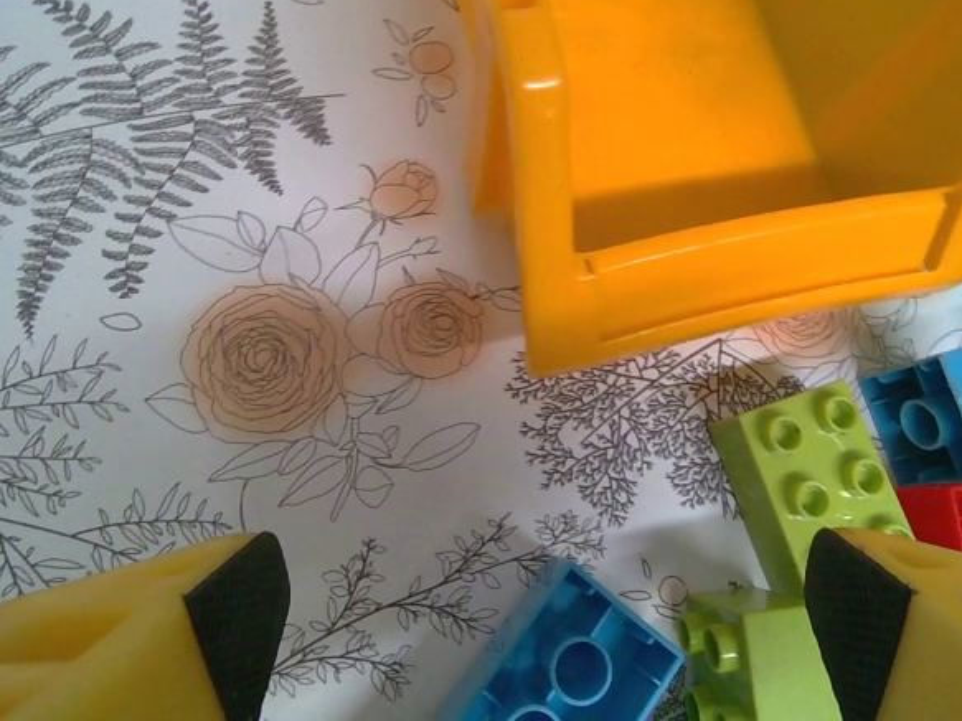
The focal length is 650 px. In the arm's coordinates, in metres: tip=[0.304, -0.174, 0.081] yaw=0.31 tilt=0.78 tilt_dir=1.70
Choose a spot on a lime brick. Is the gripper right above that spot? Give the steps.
Lime brick: pixel (751, 655)
Spot straight below the gripper: (497, 551)
Gap right in the picture ≈ 0.048 m
Gap up in the picture ≈ -0.021 m
Picture right, in the arm's axes = (cos(yaw), sin(yaw)) = (cos(0.31), sin(0.31)) = (0.952, 0.305)
Picture up, in the arm's axes = (-sin(yaw), cos(yaw)) = (-0.305, 0.952)
Move = gap right × picture right + gap up × picture up = 0.048 × (0.952, 0.305) + (-0.021) × (-0.305, 0.952) = (0.052, -0.005) m
New position = tip + move = (0.304, -0.174) + (0.052, -0.005) = (0.356, -0.179) m
Length of the move = √(0.052² + (-0.005)²) = 0.052 m
Lined up (within 0.02 m)? 0.052 ≥ 0.02, so no
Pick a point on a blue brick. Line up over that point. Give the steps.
Blue brick: pixel (570, 664)
Spot straight below the gripper: (497, 551)
Gap right in the picture ≈ 0.014 m
Gap up in the picture ≈ -0.022 m
Picture right, in the arm's axes = (cos(yaw), sin(yaw)) = (cos(0.31), sin(0.31)) = (0.952, 0.305)
Picture up, in the arm's axes = (-sin(yaw), cos(yaw)) = (-0.305, 0.952)
Move = gap right × picture right + gap up × picture up = 0.014 × (0.952, 0.305) + (-0.022) × (-0.305, 0.952) = (0.020, -0.017) m
New position = tip + move = (0.304, -0.174) + (0.020, -0.017) = (0.324, -0.191) m
Length of the move = √(0.020² + (-0.017)²) = 0.026 m
Lined up to begin with (within 0.02 m)? 0.026 ≥ 0.02, so no
